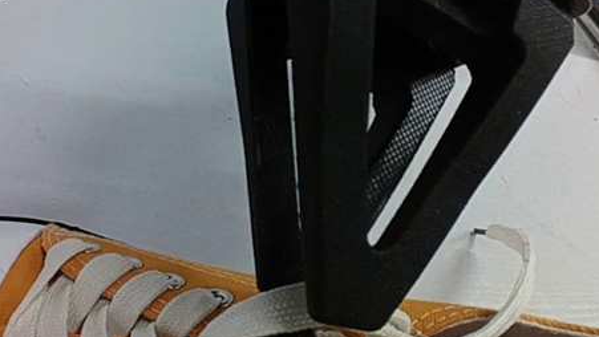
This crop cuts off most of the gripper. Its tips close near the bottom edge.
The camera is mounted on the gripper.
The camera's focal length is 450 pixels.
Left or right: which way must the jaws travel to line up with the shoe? Left
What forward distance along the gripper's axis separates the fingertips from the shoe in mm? Roughly 7 mm
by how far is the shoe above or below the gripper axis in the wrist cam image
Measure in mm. 17 mm down
